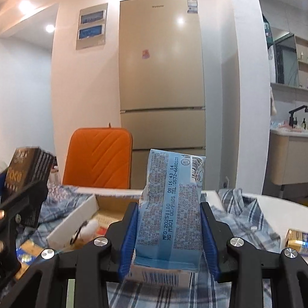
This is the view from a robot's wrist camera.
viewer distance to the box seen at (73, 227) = 32.5 centimeters
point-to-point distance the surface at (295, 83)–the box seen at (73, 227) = 202.3 centimeters
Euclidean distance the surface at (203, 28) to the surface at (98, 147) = 151.0 centimeters
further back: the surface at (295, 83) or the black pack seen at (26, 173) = the surface at (295, 83)
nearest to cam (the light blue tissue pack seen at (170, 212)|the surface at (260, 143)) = the light blue tissue pack seen at (170, 212)
